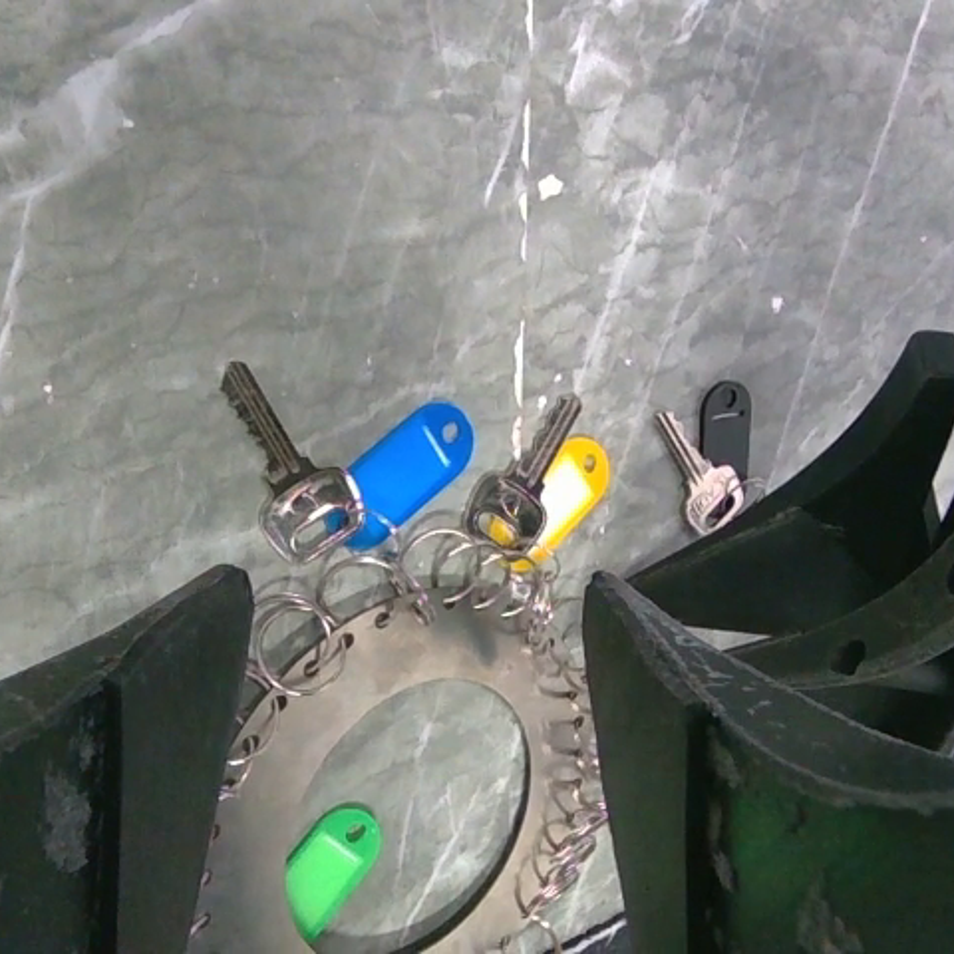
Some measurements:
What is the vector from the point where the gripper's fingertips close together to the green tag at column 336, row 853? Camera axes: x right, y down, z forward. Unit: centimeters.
(-2.5, 8.5, 8.8)
